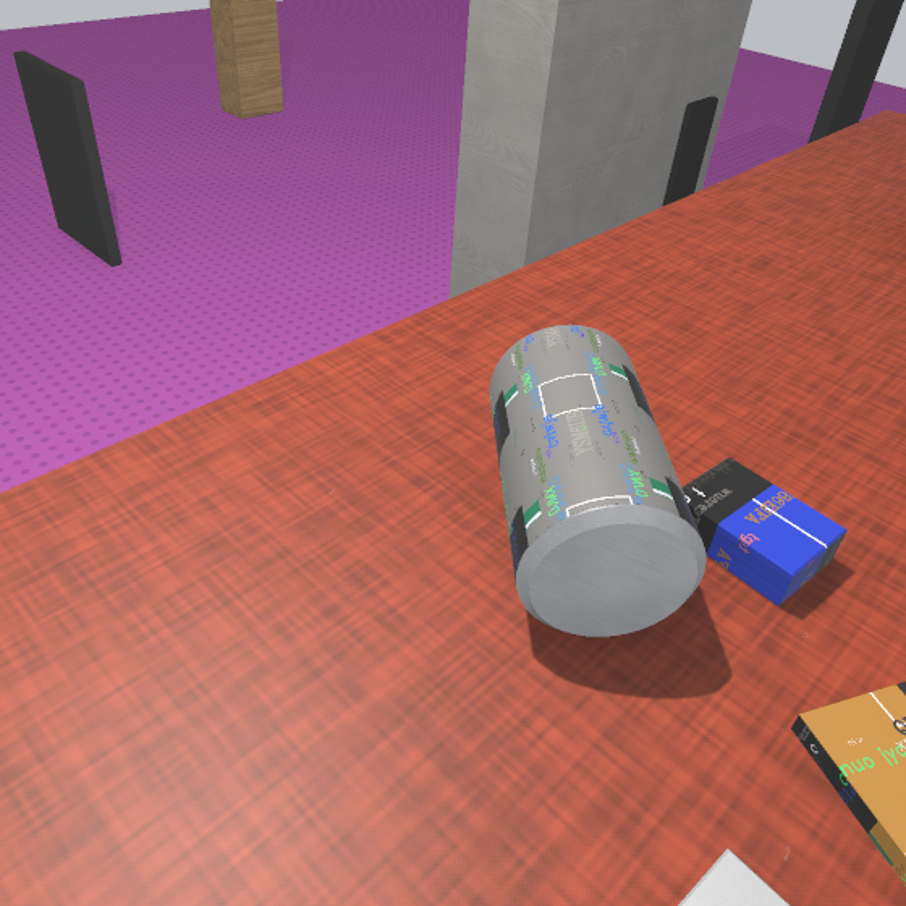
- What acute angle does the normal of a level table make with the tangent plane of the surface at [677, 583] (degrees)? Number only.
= 0
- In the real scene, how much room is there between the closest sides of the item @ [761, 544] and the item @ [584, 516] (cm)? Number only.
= 1.1
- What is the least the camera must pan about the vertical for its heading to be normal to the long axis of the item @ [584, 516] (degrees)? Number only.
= 87
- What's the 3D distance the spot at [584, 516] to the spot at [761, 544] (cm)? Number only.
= 9.8
